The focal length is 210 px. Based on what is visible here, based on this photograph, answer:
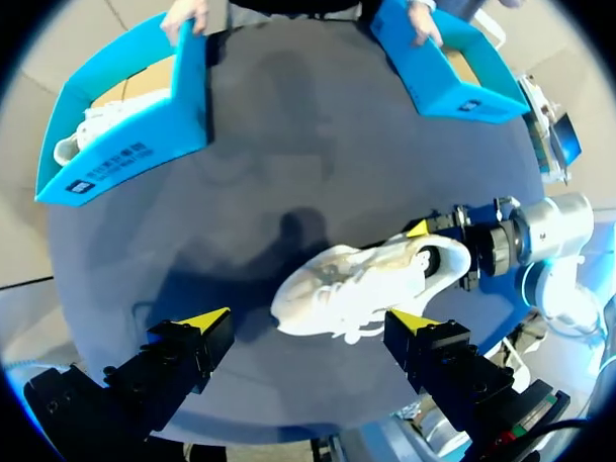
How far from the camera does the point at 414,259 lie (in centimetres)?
23.4

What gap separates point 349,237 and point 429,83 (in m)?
0.333

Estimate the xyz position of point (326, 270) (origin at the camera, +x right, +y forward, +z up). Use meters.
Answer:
(0.024, 0.275, -0.051)

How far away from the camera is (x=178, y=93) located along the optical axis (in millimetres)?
177

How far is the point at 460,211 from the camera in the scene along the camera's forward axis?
10.55 inches

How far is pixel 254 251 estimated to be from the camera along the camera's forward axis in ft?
1.027

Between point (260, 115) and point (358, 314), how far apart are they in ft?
1.098

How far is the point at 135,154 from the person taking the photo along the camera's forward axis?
8.87 inches

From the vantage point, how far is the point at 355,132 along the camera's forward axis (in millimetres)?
334

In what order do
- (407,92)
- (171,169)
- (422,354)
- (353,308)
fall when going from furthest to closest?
(407,92) → (171,169) → (353,308) → (422,354)

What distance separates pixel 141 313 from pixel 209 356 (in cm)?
35.5

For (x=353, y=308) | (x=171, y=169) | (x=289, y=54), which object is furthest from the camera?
(x=289, y=54)

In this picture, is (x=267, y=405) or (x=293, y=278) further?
(x=267, y=405)

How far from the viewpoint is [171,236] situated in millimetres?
297

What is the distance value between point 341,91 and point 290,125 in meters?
0.125

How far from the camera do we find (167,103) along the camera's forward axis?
167 millimetres

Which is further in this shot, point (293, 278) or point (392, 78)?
point (392, 78)

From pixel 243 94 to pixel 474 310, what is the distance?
2.191 ft

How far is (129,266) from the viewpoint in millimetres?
285

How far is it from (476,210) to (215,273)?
0.532 meters

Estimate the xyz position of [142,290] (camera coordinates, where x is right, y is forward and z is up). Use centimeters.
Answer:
(-29.8, 28.8, -10.7)

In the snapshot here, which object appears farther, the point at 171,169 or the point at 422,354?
the point at 171,169

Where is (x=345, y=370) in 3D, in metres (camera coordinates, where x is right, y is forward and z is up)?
(0.068, 0.327, -0.255)
